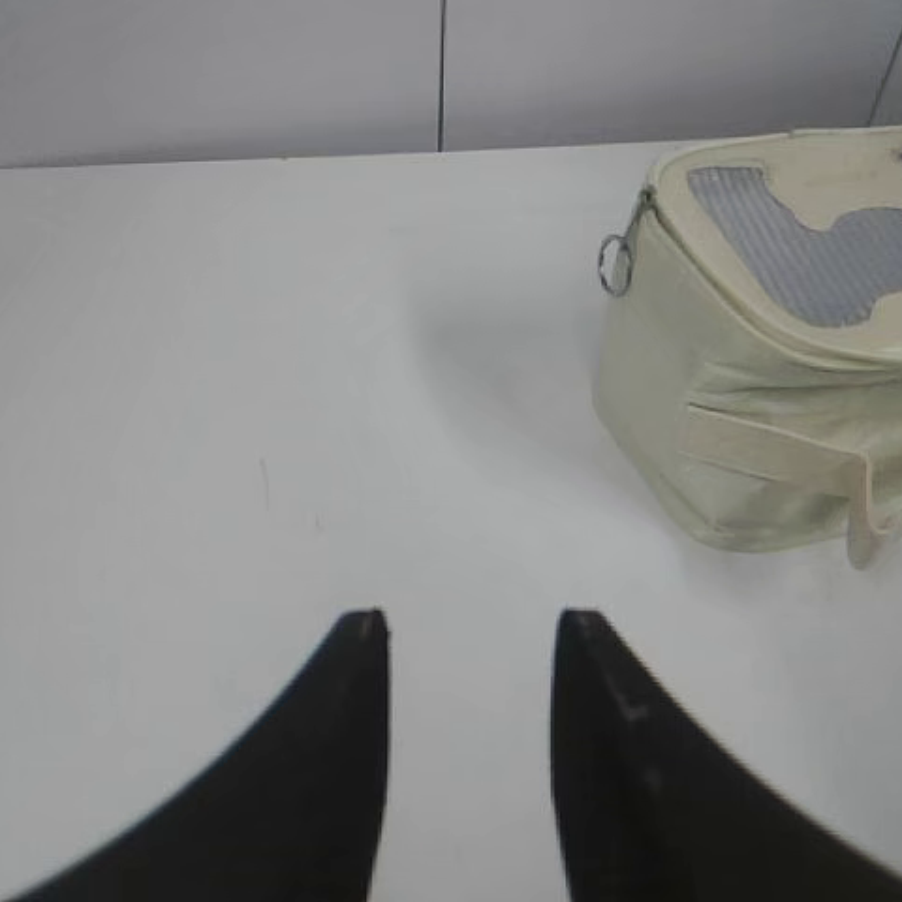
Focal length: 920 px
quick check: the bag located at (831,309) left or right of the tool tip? right
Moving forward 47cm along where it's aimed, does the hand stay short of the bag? no
